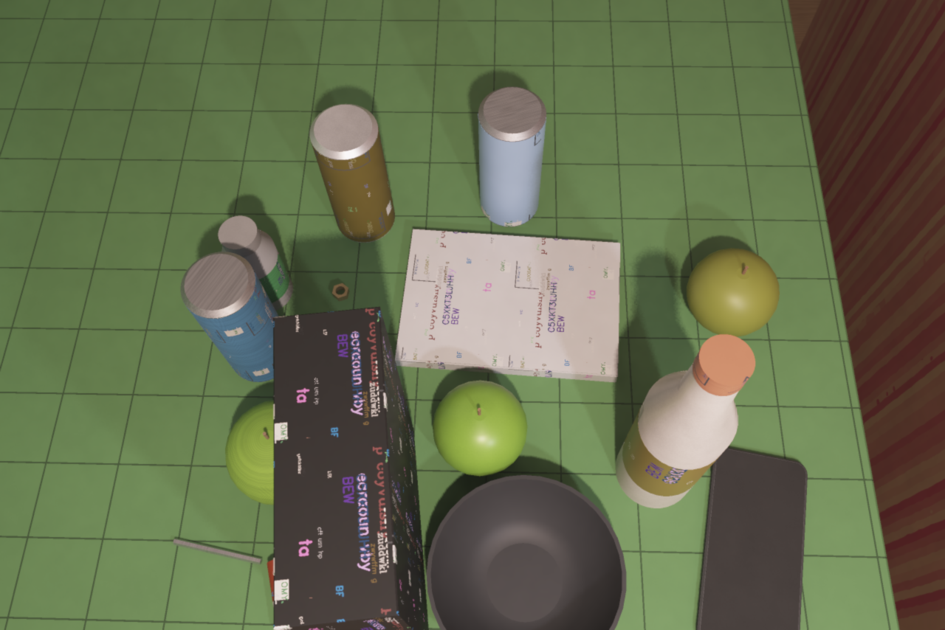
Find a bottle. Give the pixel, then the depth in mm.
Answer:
(259, 256), 666 mm

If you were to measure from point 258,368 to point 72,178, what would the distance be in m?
0.29

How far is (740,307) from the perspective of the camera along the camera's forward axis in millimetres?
662

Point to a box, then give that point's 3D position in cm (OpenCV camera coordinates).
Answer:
(343, 479), at (-6.6, 8.5, 43.6)

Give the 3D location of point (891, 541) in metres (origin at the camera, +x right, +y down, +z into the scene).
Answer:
(0.523, 0.282, 1.056)

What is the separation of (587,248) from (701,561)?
274 mm

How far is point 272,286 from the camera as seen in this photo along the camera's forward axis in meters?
0.70

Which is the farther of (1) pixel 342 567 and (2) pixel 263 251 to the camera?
(2) pixel 263 251

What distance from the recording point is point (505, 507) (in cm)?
63.7

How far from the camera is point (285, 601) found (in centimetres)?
41.1

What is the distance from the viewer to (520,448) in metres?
0.64

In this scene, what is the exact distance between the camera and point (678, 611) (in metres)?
0.62

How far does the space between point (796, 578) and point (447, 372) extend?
1.017ft

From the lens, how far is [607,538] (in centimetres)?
60.7

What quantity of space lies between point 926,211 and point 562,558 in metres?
0.65

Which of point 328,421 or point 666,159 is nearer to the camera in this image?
point 328,421

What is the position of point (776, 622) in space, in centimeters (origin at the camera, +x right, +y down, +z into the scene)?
(21.9, 22.2, 61.0)

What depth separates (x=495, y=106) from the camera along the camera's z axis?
65.6 cm

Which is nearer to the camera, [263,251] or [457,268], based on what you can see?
[263,251]
